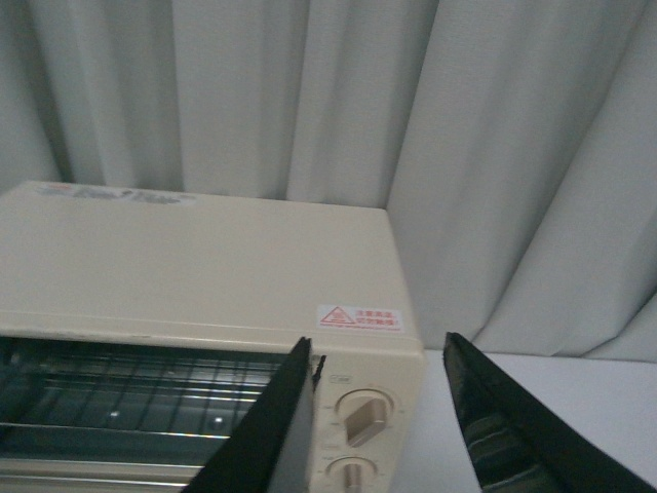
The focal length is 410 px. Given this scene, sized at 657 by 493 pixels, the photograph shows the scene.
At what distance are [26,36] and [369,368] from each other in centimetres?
38.8

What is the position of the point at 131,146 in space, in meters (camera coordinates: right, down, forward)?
(-0.182, -0.097, 0.375)

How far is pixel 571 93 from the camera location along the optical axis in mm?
353

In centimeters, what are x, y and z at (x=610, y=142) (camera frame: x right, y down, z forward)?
(23.6, -9.2, 33.9)

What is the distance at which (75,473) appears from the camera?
1.000ft

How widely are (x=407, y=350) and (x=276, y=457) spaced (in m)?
0.18

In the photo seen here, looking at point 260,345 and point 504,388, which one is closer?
point 504,388

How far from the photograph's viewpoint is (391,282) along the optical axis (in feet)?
0.99

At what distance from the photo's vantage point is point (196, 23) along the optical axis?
0.31 m

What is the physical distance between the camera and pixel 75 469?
305 mm

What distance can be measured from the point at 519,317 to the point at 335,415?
0.988 ft

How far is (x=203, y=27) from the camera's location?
0.31 metres

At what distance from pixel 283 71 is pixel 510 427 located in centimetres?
33.0

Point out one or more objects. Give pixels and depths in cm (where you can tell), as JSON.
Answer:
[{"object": "wire rack", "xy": [133, 389]}, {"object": "oven", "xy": [195, 258]}, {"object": "curtain", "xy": [410, 103], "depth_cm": 36.4}]

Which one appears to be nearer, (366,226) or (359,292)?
(359,292)

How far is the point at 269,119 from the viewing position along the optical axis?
1.180 ft

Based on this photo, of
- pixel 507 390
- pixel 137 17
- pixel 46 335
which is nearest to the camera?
pixel 507 390

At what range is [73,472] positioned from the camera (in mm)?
305
